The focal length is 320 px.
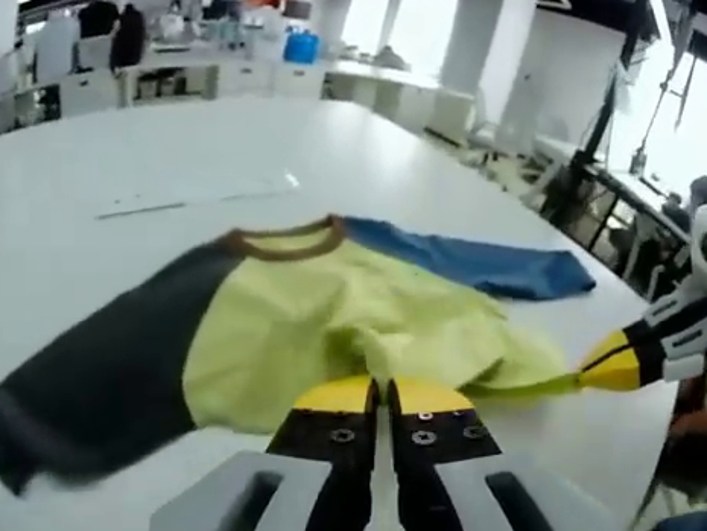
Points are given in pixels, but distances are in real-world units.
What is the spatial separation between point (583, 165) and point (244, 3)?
6.16 meters

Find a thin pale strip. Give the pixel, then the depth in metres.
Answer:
(184, 197), 0.387 metres

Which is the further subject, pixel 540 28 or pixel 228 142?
pixel 540 28

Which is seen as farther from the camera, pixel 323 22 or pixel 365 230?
pixel 323 22

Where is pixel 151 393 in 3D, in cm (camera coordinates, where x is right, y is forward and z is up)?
(-14.6, 18.5, -9.3)

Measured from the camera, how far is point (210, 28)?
3.88 metres

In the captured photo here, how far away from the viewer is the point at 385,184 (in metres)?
0.53

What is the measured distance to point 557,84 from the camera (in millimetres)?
3273

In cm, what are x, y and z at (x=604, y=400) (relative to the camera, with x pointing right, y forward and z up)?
(25.4, 23.8, -14.8)

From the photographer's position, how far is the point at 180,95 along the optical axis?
356.9 cm

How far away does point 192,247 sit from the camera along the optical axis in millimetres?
317

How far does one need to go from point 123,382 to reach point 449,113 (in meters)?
3.80

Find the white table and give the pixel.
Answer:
(63, 233)

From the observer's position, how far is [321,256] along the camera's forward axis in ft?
1.12

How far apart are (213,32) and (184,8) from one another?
0.86 metres

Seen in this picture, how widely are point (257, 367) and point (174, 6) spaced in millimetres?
6087

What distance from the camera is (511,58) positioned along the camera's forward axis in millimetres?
3267

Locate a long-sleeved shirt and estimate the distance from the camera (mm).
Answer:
[291, 324], 263 mm

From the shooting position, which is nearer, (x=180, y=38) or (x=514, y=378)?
(x=514, y=378)

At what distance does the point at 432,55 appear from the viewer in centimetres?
430.4
